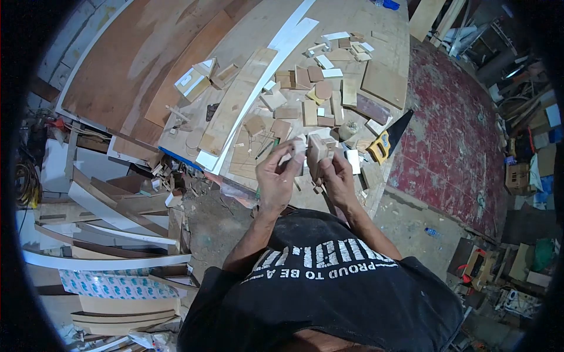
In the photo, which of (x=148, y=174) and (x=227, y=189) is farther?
(x=148, y=174)

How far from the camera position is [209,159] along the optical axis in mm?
723

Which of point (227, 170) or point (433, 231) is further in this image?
point (433, 231)

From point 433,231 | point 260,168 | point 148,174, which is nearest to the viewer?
point 260,168

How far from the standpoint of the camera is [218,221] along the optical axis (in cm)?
146.4

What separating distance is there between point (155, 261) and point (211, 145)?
1.271m

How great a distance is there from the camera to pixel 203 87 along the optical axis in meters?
0.725

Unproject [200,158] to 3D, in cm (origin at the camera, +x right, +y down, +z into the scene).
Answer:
(-40.3, -10.4, 72.6)

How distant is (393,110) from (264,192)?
80.2 cm

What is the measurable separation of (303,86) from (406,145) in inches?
45.94

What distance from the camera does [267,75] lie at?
2.442 ft

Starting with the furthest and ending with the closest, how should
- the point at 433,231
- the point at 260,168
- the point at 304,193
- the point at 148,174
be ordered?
the point at 433,231 → the point at 148,174 → the point at 304,193 → the point at 260,168

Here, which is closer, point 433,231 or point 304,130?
point 304,130

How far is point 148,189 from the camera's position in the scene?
123.5cm

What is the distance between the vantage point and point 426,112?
1377 mm

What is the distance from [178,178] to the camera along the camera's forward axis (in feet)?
4.754

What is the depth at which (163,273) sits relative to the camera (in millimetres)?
1171

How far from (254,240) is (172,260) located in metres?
1.497

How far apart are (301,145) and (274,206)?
120mm

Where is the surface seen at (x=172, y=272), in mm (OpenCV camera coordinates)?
(-1107, 836, 1253)

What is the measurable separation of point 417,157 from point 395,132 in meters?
0.910

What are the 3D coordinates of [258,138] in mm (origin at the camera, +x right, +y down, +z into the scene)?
(-141, -186, 749)

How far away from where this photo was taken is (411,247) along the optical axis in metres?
1.457
